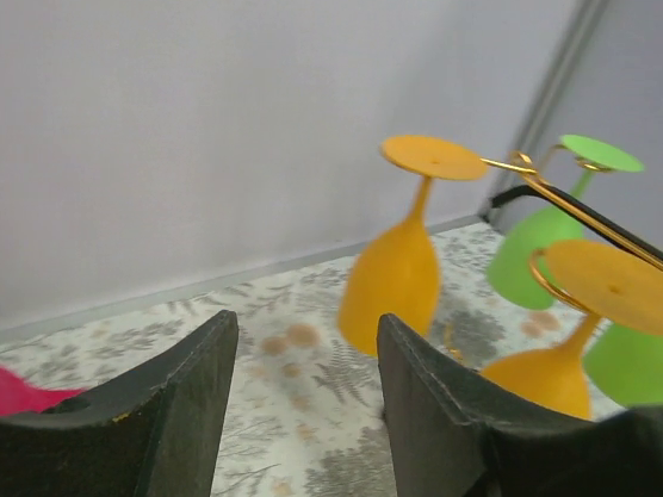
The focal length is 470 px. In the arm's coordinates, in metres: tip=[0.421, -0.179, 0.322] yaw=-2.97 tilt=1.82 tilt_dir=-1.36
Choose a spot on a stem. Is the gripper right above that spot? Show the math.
Stem: at (420, 204)
Spot straight below the gripper: below the image
Offset right in the image: about 0.097 m
Offset up in the image: about 0.200 m
Image right, in the arm's axes = (cos(yaw), sin(yaw)) = (cos(-2.97), sin(-2.97)) = (-0.985, -0.171)
Image up, in the arm's axes = (-sin(yaw), cos(yaw)) = (0.171, -0.985)
Move = offset right * image right + offset up * image up = 0.097 * (-0.985, -0.171) + 0.200 * (0.171, -0.985) = (-0.061, -0.214) m
Target = tip + move = (0.421, -0.179) + (-0.061, -0.214) = (0.360, -0.393) m
Length of the move = sqrt((-0.061)^2 + (-0.214)^2) = 0.223 m
Lined up (within 0.02 m)? 0.223 >= 0.02, so no
